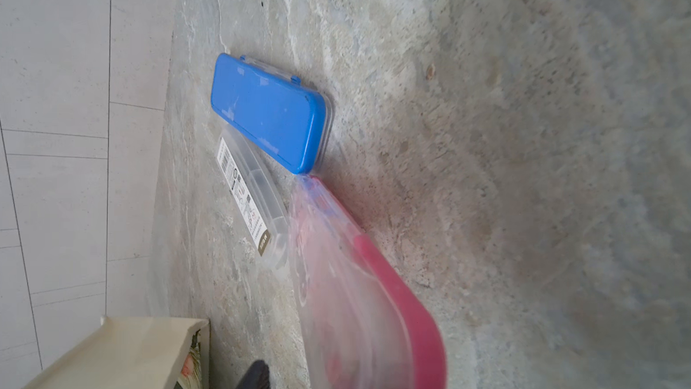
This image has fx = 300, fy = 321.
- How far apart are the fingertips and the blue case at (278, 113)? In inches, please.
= 6
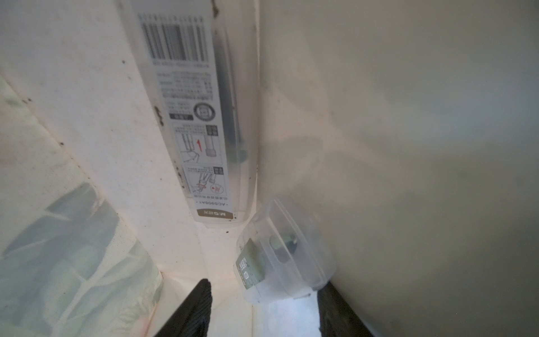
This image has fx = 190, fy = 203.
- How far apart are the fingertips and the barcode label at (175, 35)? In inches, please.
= 4
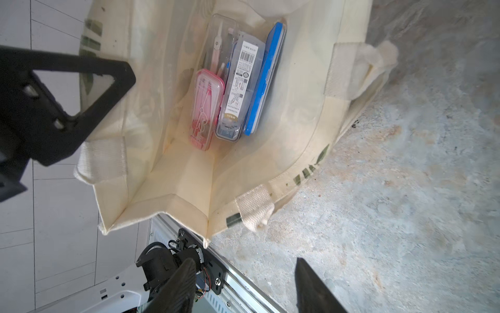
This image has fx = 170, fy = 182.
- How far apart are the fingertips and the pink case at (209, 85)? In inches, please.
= 11
